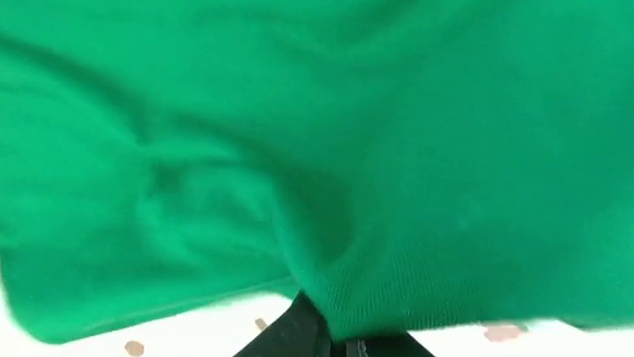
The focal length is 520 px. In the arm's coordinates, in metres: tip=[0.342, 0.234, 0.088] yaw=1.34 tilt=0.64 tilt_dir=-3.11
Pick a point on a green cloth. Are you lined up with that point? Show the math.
Green cloth: pixel (439, 111)
Going straight down, the gripper lands at: (372, 218)
Offset right in the image ≈ 0.026 m
Offset up in the image ≈ 0.045 m
Image right, in the arm's axes = (cos(yaw), sin(yaw)) = (cos(1.34), sin(1.34)) = (0.229, 0.973)
Image up, in the arm's axes = (-sin(yaw), cos(yaw)) = (-0.973, 0.229)
Move = offset right * image right + offset up * image up = 0.026 * (0.229, 0.973) + 0.045 * (-0.973, 0.229) = (-0.038, 0.036) m
New position = tip + move = (0.342, 0.234) + (-0.038, 0.036) = (0.304, 0.270) m
Length of the move = sqrt((-0.038)^2 + 0.036^2) = 0.052 m
Lined up (within 0.02 m)? 0.052 >= 0.02, so no
